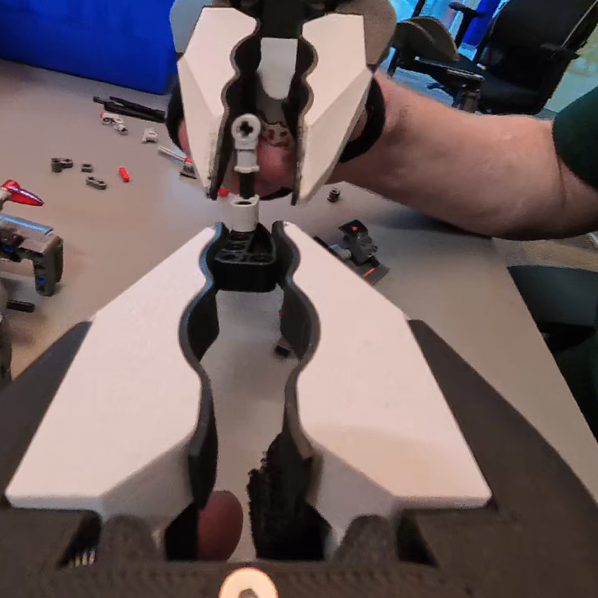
The direct distance between pixel [162, 207] and the grey axle connector near [245, 166] works out to 8.6 inches.
Between pixel [109, 285] and the grey axle connector near [245, 166], the more distant from the lens is pixel [109, 285].
Measured from the camera, pixel [44, 455] is 2.6 inches away.
The straight-line distance between pixel [491, 475] and pixel [303, 311] is 1.8 inches.
In the real scene, pixel [44, 455] and pixel [276, 479] are separated by 6.0 inches, point to point.
Measured point to point, pixel [81, 452] and pixel [109, 285] are 8.3 inches apart.
Of pixel [276, 479] and pixel [162, 207], the one sitting further away is pixel [162, 207].
